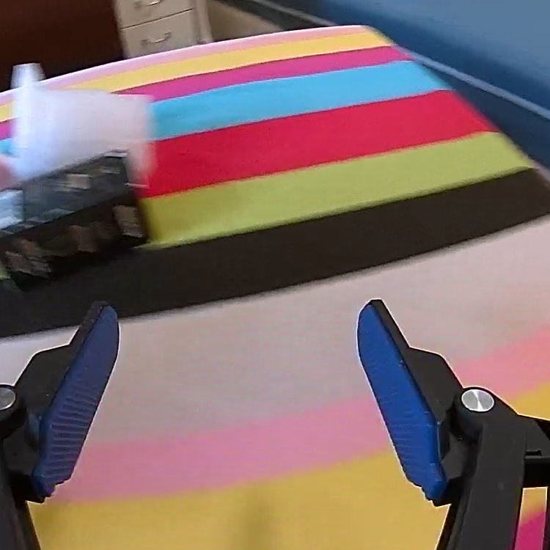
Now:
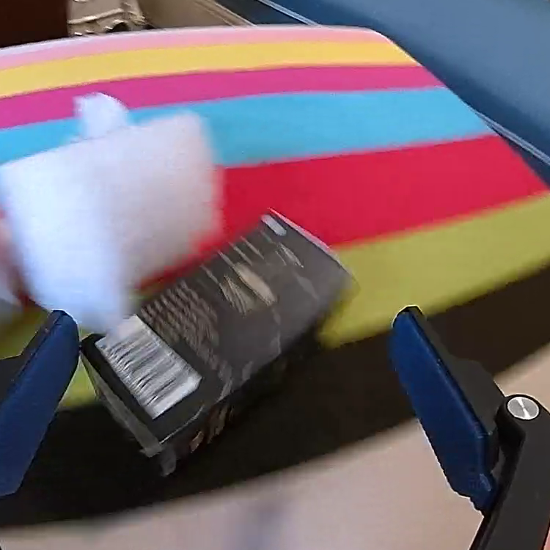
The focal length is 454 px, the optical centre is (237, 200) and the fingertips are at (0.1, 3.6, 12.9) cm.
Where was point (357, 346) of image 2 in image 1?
[269, 230]
